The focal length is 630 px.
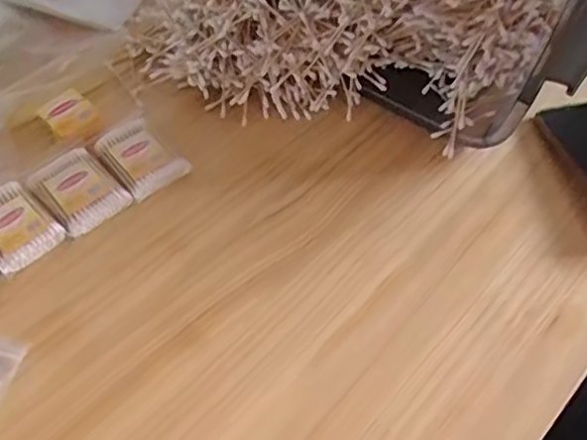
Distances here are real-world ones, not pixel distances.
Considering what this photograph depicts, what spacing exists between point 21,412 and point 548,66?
49.2 centimetres

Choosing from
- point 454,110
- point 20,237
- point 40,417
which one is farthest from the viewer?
point 454,110

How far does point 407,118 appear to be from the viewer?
0.616 meters

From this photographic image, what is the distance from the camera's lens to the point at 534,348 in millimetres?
479

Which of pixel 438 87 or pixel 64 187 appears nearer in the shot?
pixel 64 187

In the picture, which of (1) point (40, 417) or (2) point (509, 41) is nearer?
(1) point (40, 417)

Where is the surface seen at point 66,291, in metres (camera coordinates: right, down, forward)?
(-0.177, 0.056, 0.489)

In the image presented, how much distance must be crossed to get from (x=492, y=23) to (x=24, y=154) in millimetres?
427

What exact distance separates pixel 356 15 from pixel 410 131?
120 mm

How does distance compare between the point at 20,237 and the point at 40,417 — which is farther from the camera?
the point at 20,237

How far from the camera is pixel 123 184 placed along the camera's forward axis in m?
0.539

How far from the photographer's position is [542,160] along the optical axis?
0.576 meters

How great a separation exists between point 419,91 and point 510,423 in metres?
0.320

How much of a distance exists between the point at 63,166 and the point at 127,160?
0.179ft

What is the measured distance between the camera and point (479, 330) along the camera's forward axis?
474 millimetres

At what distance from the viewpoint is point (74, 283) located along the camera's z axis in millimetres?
492

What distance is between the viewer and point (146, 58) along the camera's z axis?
626 millimetres

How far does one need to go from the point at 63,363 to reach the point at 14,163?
193mm

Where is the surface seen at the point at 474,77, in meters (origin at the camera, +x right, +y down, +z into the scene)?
(0.164, -0.129, 0.567)

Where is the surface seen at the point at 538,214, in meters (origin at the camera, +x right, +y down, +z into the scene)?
(0.221, -0.005, 0.564)

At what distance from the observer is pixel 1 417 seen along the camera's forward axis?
1.431 ft

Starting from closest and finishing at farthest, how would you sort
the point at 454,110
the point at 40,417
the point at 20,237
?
1. the point at 40,417
2. the point at 20,237
3. the point at 454,110

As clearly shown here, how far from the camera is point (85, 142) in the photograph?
558 millimetres
